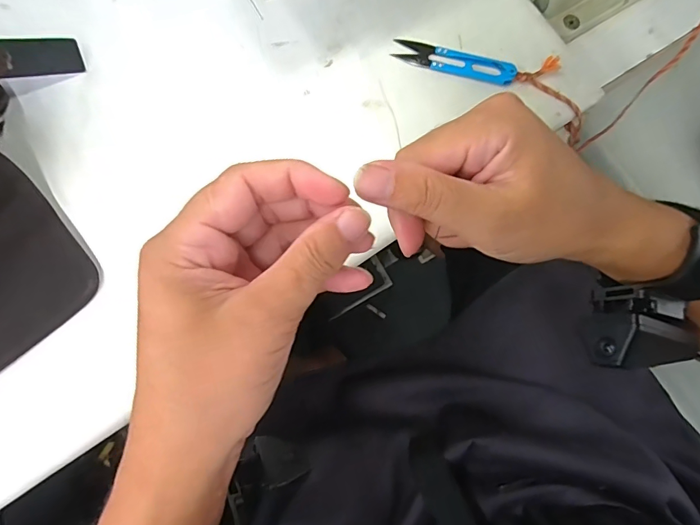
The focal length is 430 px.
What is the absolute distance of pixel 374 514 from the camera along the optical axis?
0.41m

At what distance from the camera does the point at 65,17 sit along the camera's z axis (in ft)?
1.22

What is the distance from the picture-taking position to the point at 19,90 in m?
0.36

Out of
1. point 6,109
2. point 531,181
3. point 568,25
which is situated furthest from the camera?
point 568,25

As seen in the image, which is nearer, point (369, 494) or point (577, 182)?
point (577, 182)

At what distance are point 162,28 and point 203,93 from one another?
7.1 cm

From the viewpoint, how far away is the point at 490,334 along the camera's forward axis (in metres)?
0.48

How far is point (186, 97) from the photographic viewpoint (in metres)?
0.36

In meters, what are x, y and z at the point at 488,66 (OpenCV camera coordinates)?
(0.116, -0.162, 0.354)

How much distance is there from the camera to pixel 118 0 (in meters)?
0.38

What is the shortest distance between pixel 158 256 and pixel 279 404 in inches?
12.69

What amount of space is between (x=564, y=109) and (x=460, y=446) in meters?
0.30

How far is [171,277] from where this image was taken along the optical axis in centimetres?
16.9

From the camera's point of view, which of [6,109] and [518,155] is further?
[6,109]

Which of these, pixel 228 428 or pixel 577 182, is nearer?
pixel 228 428

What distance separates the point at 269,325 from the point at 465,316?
0.37m

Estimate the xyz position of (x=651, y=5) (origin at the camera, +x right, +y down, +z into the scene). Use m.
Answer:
(0.290, -0.246, 0.406)

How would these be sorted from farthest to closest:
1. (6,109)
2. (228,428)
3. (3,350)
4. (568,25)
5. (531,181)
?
1. (568,25)
2. (6,109)
3. (3,350)
4. (531,181)
5. (228,428)

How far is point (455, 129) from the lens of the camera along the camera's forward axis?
192 mm

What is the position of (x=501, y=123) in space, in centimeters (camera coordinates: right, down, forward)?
(6.6, -6.0, 18.5)

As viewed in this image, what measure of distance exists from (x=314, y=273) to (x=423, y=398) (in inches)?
14.38

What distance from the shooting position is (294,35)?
365 mm

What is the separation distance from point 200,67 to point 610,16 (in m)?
0.38
